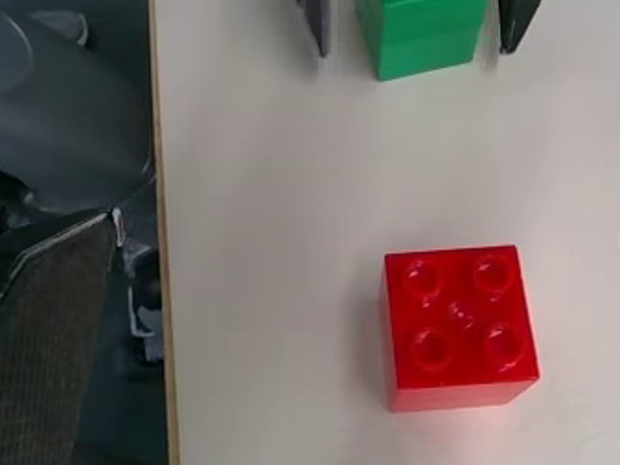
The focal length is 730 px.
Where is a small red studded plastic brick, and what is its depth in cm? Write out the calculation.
Location: (460, 328)
Opposite edges: (387, 333), (530, 323)
Apparent span = √((530 − 387)² + (333 − 323)²) = 143 px
Real span ≈ 3.1 cm
Depth = focal length × real span ÷ apparent span = 730 × 3.1 ÷ 143 = 15.8 cm
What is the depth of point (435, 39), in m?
0.212
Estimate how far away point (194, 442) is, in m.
0.181
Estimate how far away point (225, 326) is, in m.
0.194
